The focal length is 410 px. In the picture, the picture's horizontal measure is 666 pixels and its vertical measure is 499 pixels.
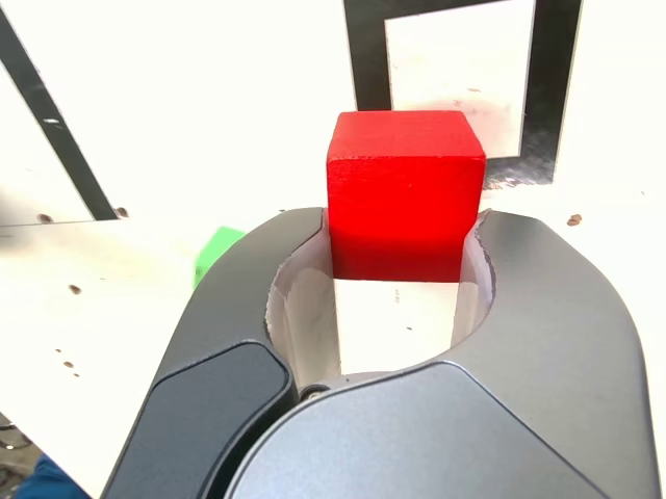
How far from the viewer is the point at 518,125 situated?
19.6 cm

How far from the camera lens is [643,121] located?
7.30 inches

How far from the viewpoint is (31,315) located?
35.5 cm

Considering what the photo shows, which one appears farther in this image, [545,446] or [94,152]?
[94,152]

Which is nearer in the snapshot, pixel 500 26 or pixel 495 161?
pixel 500 26

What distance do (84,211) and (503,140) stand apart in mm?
264

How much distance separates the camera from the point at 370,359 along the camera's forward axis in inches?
12.38

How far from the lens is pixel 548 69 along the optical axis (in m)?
0.180

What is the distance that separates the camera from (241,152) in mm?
228

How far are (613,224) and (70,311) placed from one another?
40.0 centimetres

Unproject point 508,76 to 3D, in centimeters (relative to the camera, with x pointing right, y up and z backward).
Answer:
(8.1, 7.9, -18.4)

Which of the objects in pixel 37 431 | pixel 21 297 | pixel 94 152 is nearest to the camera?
pixel 94 152

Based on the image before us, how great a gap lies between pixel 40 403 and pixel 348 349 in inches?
14.96

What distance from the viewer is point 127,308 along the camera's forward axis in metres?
0.327

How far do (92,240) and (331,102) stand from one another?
20.2cm

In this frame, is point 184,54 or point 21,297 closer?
point 184,54

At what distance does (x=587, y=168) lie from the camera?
202 mm

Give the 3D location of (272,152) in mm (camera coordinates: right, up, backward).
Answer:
(-32, 54, -225)

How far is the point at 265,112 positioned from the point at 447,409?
189 millimetres

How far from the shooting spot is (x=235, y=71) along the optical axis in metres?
0.202

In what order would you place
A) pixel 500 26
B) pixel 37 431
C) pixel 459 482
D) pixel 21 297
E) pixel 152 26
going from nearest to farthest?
pixel 459 482
pixel 500 26
pixel 152 26
pixel 21 297
pixel 37 431

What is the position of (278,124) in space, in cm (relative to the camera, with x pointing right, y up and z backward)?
(-2.7, 6.7, -21.5)

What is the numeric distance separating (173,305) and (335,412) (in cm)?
28.5
